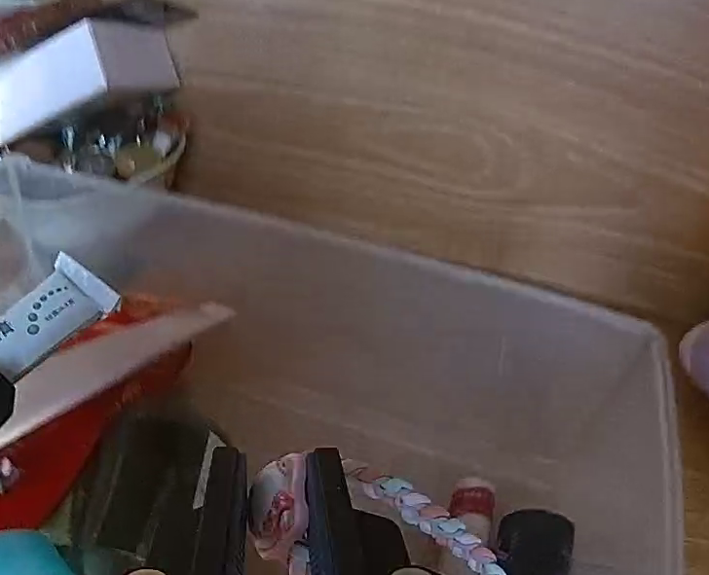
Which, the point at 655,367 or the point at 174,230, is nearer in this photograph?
the point at 655,367

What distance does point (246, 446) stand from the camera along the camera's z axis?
214mm

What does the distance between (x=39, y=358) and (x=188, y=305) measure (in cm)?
9.6

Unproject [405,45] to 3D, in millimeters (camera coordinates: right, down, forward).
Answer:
(26, -111, 263)

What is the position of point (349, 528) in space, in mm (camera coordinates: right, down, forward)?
(0, 40, 95)

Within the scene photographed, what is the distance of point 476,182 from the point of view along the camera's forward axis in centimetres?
29.4

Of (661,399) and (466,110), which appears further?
(466,110)

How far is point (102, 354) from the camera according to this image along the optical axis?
0.598ft

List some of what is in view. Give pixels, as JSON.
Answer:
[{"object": "pastel braided cord", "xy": [433, 527]}]

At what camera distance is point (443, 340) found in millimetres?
202

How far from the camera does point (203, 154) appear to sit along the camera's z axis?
0.320m

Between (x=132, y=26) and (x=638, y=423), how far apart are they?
26.6 cm

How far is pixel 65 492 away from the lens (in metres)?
0.159

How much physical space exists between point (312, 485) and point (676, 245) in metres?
0.251

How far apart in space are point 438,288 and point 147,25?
7.72 inches

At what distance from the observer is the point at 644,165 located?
10.37 inches

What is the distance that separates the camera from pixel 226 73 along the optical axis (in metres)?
0.292

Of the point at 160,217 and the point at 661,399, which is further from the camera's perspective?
the point at 160,217
